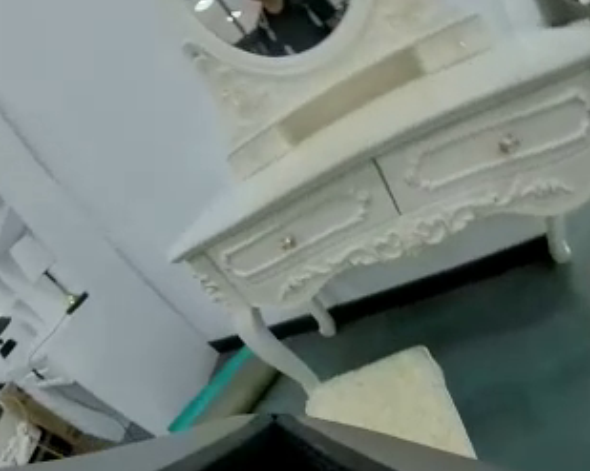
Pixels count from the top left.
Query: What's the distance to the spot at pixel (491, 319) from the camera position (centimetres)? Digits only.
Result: 81.8
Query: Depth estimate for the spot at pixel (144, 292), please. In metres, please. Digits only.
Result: 1.249
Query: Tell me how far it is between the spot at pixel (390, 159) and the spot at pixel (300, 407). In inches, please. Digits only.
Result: 35.8
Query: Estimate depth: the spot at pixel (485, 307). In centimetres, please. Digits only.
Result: 86.3
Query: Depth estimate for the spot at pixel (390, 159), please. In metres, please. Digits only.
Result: 0.454
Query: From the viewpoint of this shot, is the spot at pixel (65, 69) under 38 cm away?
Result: No.
